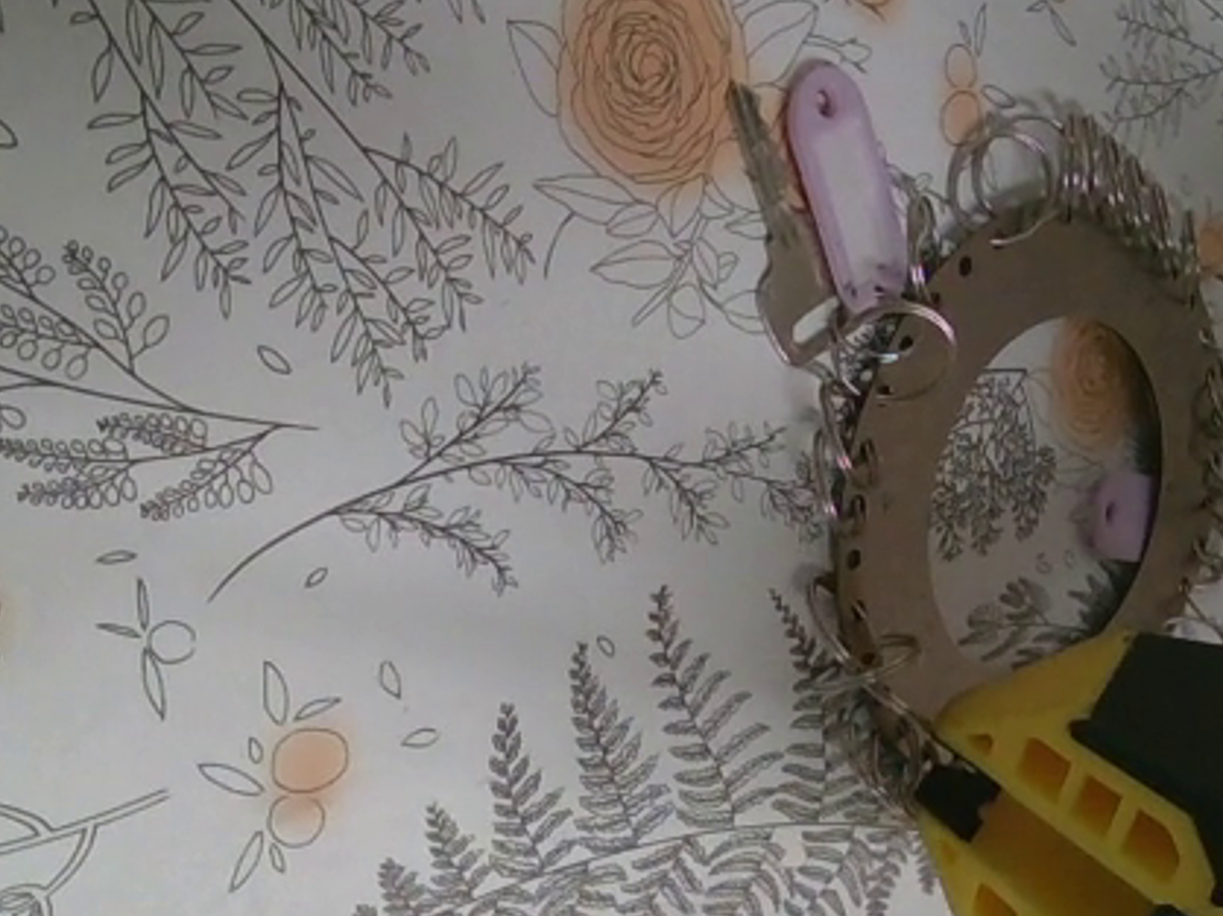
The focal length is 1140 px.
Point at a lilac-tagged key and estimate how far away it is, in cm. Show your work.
Location: (826, 118)
Edges: (809, 64), (881, 296)
Size in pixels = √((881 − 809)² + (296 − 64)²) = 243 px
Actual size ≈ 4.6 cm
Distance from the camera = focal length × actual size / size in pixels = 1140 × 4.6 / 243 = 21.6 cm
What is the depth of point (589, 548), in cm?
20.5
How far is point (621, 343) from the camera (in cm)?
20.1
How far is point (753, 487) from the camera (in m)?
0.22
